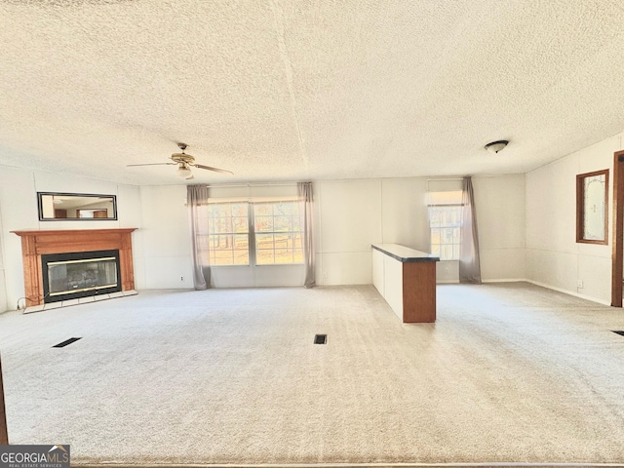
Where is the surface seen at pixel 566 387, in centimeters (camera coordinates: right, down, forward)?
(194, 117, 182)

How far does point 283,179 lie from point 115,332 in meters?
3.74

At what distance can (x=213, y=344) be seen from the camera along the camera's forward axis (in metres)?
2.66

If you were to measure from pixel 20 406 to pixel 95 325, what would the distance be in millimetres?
1791

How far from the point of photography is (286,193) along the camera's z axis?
212 inches

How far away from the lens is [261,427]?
1525 mm

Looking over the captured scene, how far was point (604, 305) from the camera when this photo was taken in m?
3.50

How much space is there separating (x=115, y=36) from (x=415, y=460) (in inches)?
114

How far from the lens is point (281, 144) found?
3.12 metres

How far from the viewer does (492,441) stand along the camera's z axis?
1383 millimetres

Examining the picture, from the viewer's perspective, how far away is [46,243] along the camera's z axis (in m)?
4.23

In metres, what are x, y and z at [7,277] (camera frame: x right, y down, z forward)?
(-5.10, 0.73, 4.01)

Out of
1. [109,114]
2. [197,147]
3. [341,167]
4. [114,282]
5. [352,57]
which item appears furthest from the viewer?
[114,282]

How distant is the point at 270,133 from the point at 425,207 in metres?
3.94

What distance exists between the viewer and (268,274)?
5.45 m

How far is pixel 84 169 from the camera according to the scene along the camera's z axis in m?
4.09

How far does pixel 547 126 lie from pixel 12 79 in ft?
16.7

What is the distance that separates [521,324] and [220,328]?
3794mm

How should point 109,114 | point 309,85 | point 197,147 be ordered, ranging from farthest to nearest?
point 197,147, point 109,114, point 309,85

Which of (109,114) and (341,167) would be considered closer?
(109,114)

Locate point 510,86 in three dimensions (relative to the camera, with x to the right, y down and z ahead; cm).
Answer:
(167, -125, 202)

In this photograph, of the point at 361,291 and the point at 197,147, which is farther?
the point at 361,291

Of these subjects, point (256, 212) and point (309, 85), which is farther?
point (256, 212)
